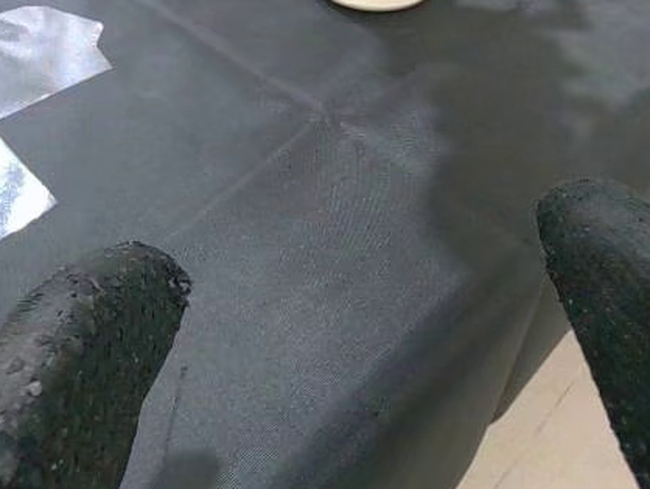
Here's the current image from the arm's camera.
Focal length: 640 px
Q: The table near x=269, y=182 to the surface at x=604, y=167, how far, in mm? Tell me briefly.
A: 133 millimeters or so.
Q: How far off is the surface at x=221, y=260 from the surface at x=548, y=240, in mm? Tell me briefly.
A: They're about 130 millimeters apart.
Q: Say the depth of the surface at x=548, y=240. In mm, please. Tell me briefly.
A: The surface at x=548, y=240 sits about 99 millimeters away.
